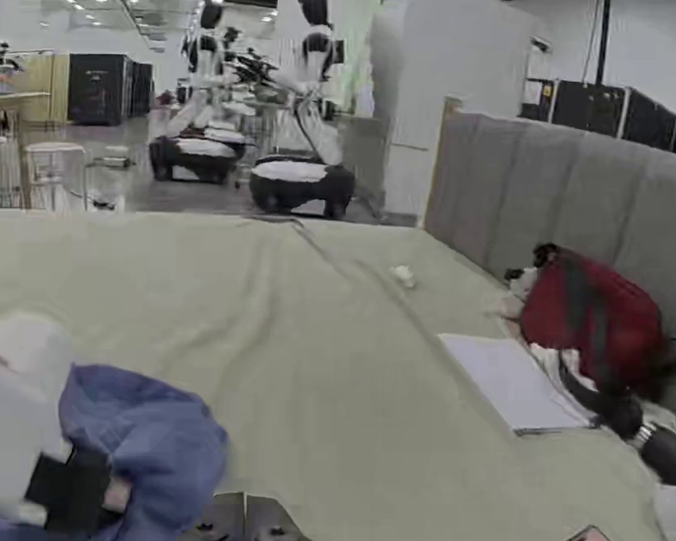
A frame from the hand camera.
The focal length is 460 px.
Prompt: Tell me how much more distant pixel 277,138 is than pixel 296,355. Round it. Say it as you would aloud.
Response: Three hundred thirty-four centimetres

Prompt: the depth at pixel 239,458? Round it. Say it as you would aloud.
Response: Thirty-eight centimetres

Prompt: Can you tell how far pixel 451,258 is from the camera? Round it. Say it as you would aloud.
Response: One hundred six centimetres

Prompt: Which is farther out, pixel 18,471 or pixel 132,380?
Response: Pixel 132,380

Prompt: Quick one: depth of pixel 190,508? Round it. Say it as you would aloud.
Response: Twenty-seven centimetres

Prompt: Quick check: how far is pixel 239,458 from pixel 18,471? Round it. Say it as you would aloud.
Response: Twenty-five centimetres

Prompt: In three-dimensional space, how far apart are pixel 296,355 and pixel 451,258? Round it. Say it as you would aloud.
Response: Sixty-one centimetres

